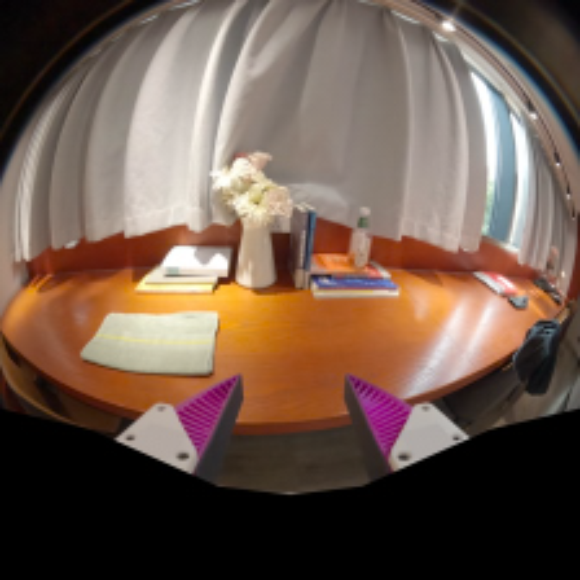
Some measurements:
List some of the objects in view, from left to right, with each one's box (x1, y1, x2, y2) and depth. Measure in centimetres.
- green cloth: [80, 311, 218, 375], 43.9 cm
- book: [135, 280, 215, 293], 62.0 cm
- book: [142, 267, 218, 285], 66.5 cm
- book: [161, 246, 230, 277], 67.5 cm
- white flower: [210, 153, 293, 225], 53.9 cm
- white vase: [236, 220, 277, 287], 66.5 cm
- book: [287, 205, 308, 287], 64.2 cm
- book: [311, 254, 391, 280], 76.3 cm
- book: [311, 274, 399, 290], 69.0 cm
- clear bottle: [350, 207, 373, 267], 69.2 cm

